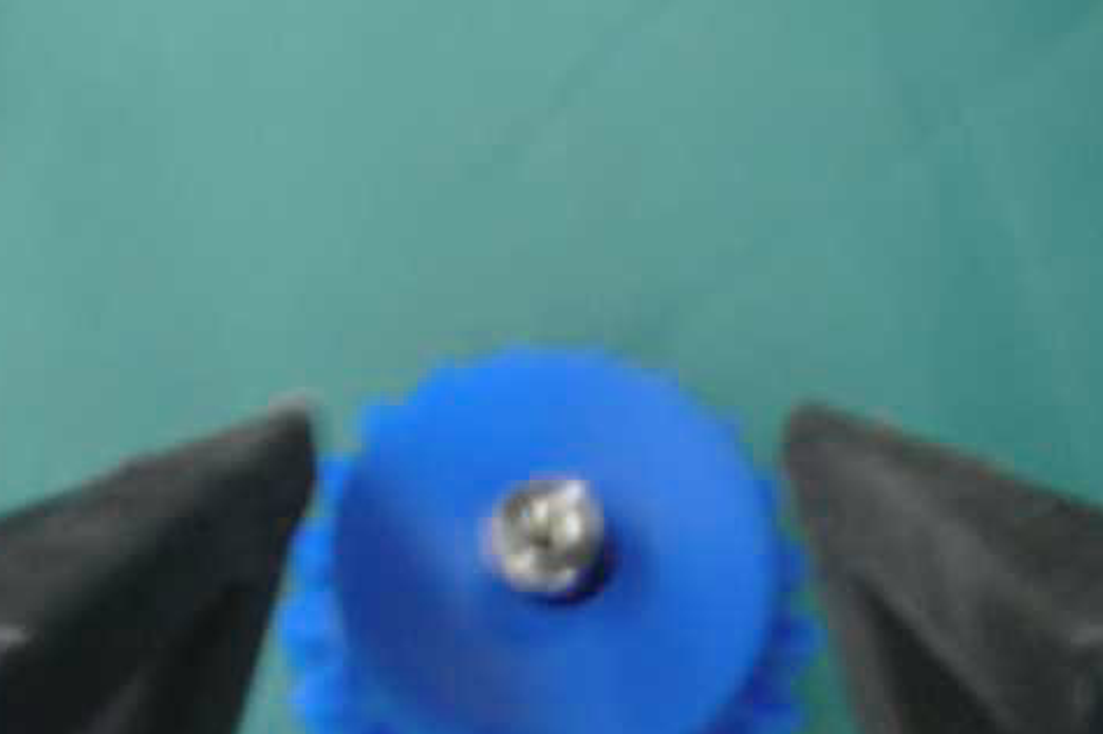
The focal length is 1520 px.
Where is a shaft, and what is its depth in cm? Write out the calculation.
Position in the image: (546, 534)
Endpoints: (486, 539), (607, 539)
Apparent size = 607 - 486 = 121 px
Physical size: about 1.3 cm
Depth = focal length * physical size / apparent size = 1520 * 1.3 / 121 = 16.3 cm
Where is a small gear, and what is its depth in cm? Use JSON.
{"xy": [549, 604], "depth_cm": 16.4}
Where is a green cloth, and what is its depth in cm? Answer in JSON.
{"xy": [567, 43], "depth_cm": 24.8}
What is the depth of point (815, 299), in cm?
23.1
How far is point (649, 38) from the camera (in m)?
0.250
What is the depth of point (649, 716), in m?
0.159
